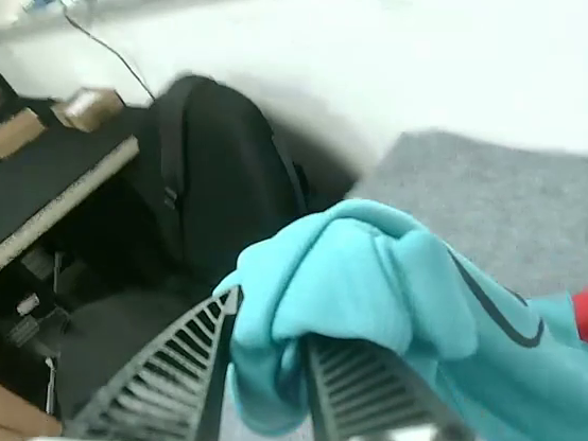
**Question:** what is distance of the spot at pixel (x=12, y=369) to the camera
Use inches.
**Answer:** About 66.1 inches.

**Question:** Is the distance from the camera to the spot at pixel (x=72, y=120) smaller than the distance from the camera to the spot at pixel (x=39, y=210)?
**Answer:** no

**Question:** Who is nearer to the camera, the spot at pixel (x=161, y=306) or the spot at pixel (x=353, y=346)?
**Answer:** The spot at pixel (x=353, y=346) sits closer.

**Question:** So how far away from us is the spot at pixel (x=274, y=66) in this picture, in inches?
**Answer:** Depth: 27.7 inches.

